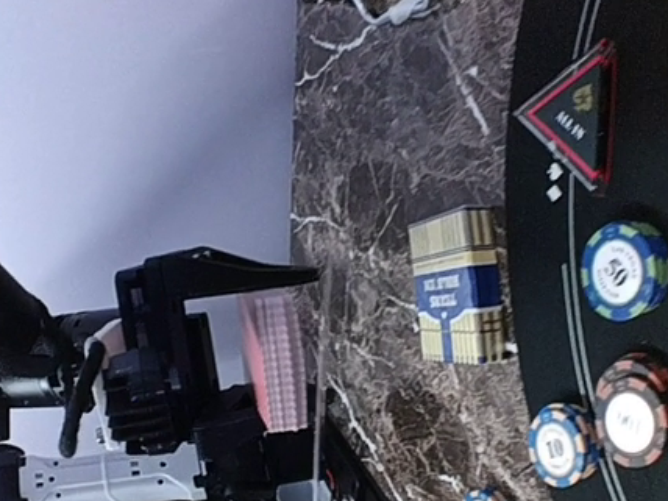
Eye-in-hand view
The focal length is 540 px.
Can you tell me whether the spot at pixel (180, 302) or the spot at pixel (219, 128) is closer to the camera? Reply in plain English.
Answer: The nearer one is the spot at pixel (180, 302).
From where this photo was taken, how far away is the spot at pixel (495, 478)? A rough figure will do. Reply in plain English.
Answer: I'd say 30 cm.
Is it the spot at pixel (306, 58) or the spot at pixel (606, 200) that's farther from the camera? Reply in plain English.
Answer: That's the spot at pixel (306, 58).
